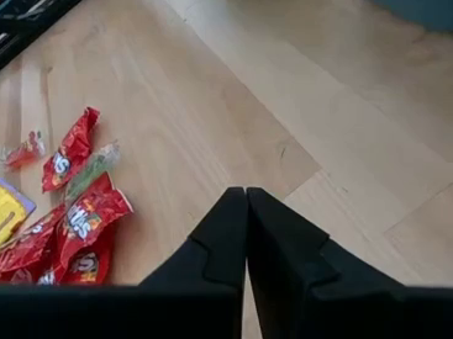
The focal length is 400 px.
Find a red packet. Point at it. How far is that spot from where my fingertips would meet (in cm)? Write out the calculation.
Where the fingertips would meet: pixel (247, 200), depth: about 10.9 cm
Red packet: pixel (64, 164), depth: about 36.4 cm
Forward = object depth - fingertip depth = 36.4 - 10.9 = 25.5 cm
Right of the fingertips: about -14.2 cm
Down from the fingertips: about 1.1 cm
Distance = sqrt(forward^2 + right^2 + down^2) = sqrt(25.5^2 + (-14.2)^2 + 1.1^2) = 29.2 cm
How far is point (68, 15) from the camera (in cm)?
66.9
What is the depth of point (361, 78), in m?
0.252
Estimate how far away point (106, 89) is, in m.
0.432
